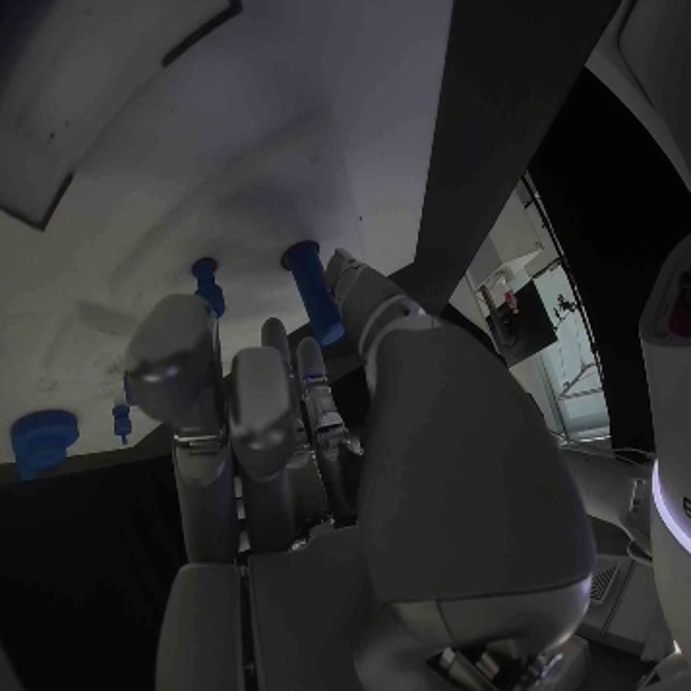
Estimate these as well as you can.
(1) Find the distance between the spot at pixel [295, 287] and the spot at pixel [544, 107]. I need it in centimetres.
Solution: Close to 19.5 cm.
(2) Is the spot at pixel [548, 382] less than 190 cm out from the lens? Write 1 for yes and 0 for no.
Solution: 0
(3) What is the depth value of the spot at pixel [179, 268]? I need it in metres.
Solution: The spot at pixel [179, 268] sits about 0.104 m away.
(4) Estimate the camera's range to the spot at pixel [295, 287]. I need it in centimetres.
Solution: I'd say 17.6 cm.
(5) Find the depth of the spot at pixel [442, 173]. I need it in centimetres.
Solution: Roughly 14.3 cm.
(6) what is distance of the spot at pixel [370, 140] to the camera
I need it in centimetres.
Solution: That's 10.4 cm.
